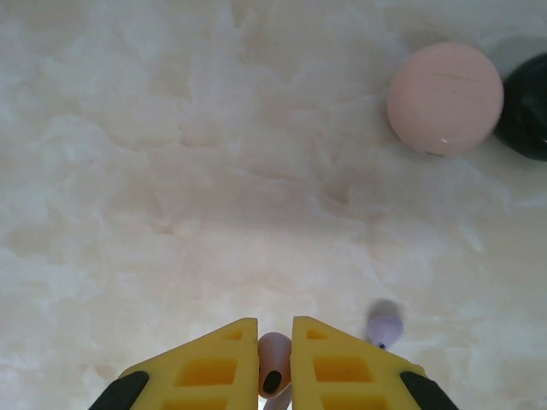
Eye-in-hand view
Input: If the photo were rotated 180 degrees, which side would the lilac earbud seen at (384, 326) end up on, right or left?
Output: Left.
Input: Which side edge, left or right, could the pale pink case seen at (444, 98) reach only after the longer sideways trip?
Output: Left.
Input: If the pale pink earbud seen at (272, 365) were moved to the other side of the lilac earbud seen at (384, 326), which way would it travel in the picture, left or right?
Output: Right.
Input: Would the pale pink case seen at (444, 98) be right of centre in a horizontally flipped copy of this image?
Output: No.
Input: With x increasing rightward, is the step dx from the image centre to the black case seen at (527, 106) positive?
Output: Yes.
